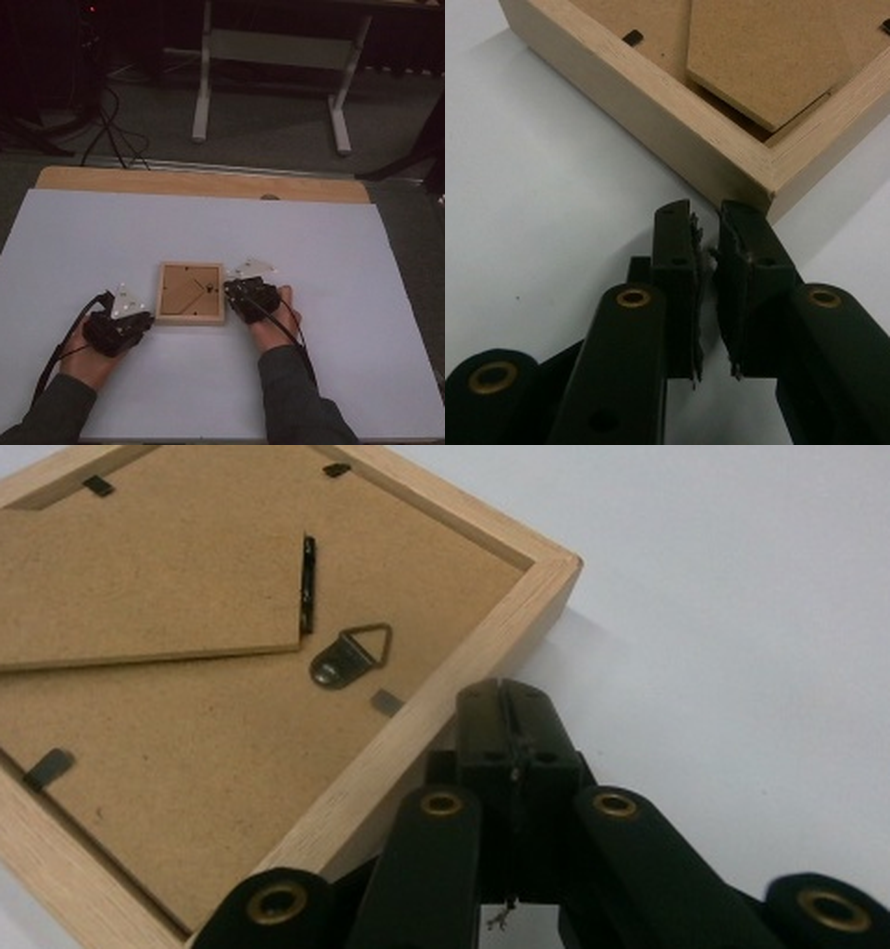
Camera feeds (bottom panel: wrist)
Q1. What depth does the camera see the spot at pixel <132, 529> at? Answer in cm.
A1. 11.7

Q2. What depth does the camera see the spot at pixel <316, 889> at? Answer in cm.
A2. 5.7

Q3. What depth does the camera see the spot at pixel <577, 544> at? Answer in cm.
A3. 16.9

